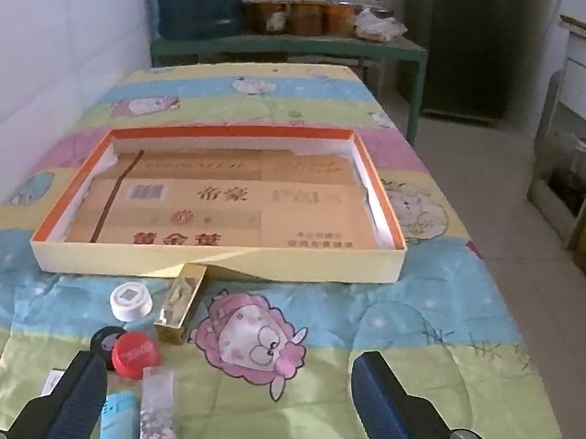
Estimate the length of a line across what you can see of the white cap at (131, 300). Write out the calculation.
True span ≈ 3.0 cm
Edges: (112, 311), (149, 292)
Span in pixels = √((149 - 112)² + (311 - 292)²) = 42 px
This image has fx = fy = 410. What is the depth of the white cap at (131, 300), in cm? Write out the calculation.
Depth = focal length · true span / span in pixels = 410 · 3.0 / 42 = 29.3 cm
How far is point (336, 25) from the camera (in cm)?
106.7
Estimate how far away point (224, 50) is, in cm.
106.6
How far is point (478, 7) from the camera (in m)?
1.565
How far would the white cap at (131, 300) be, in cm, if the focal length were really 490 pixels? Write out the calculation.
Depth = focal length · true span / span in pixels = 490 · 3.0 / 42 = 35.0 cm
